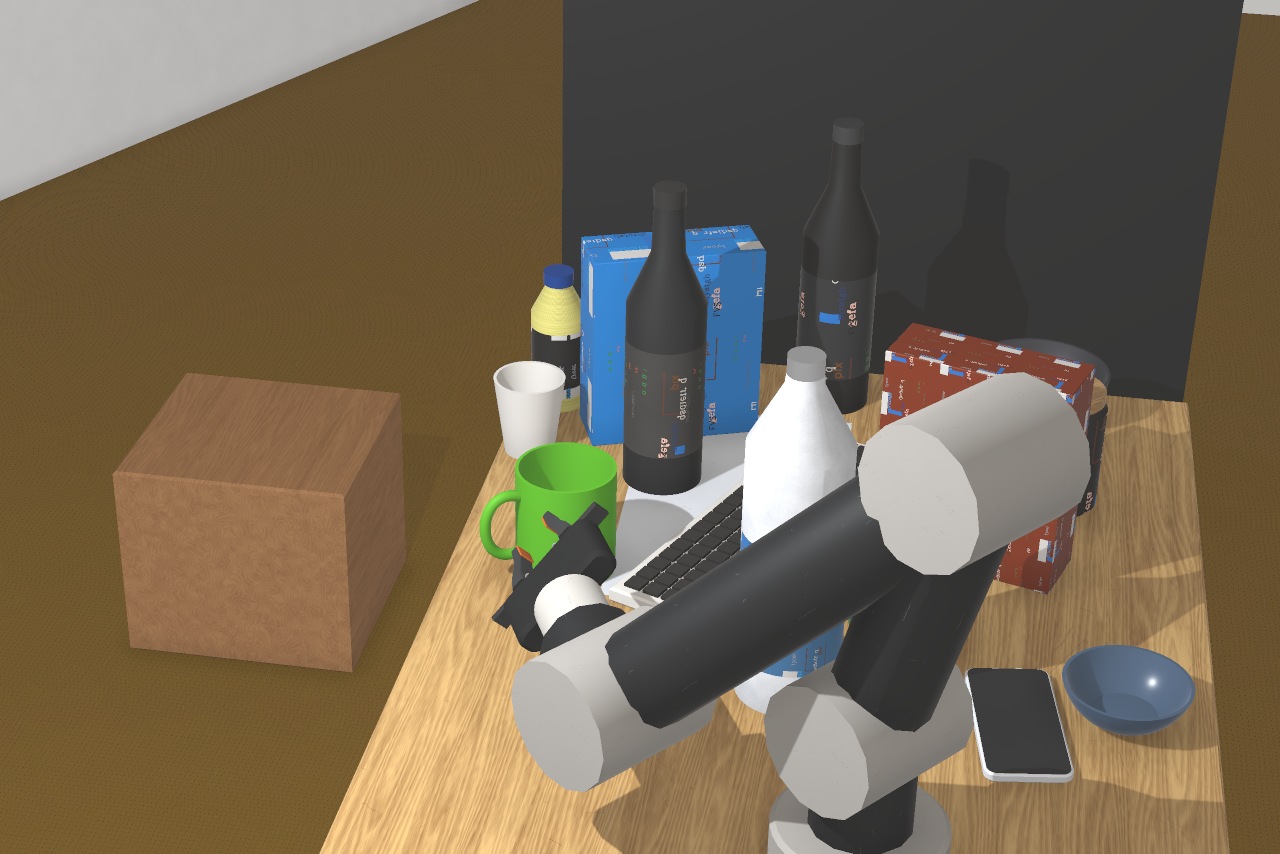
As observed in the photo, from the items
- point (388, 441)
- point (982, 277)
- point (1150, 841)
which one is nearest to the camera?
point (1150, 841)

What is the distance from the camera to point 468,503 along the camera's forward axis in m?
3.976

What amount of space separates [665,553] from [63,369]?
8.405 feet

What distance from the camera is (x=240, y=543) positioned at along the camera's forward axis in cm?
344.3

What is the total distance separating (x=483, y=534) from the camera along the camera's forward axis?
2036 mm

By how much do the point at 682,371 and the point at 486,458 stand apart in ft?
6.556

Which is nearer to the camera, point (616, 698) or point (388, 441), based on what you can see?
point (616, 698)

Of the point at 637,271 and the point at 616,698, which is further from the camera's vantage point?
the point at 637,271

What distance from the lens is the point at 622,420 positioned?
7.470 feet

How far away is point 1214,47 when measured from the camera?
2355mm

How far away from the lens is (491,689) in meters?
1.921

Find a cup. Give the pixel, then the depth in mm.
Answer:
(528, 404), 2217 mm

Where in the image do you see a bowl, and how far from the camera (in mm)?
[1127, 688], 1929 mm

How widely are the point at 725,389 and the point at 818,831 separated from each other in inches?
26.53

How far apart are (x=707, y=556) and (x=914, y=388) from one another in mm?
238

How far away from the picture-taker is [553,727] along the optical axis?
5.538 feet

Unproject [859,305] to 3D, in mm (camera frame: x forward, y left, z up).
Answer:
(2297, -218, 120)

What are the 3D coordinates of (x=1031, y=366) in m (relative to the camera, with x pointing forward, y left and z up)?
(2.014, -0.340, 0.053)

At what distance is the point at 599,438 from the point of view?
2281 millimetres
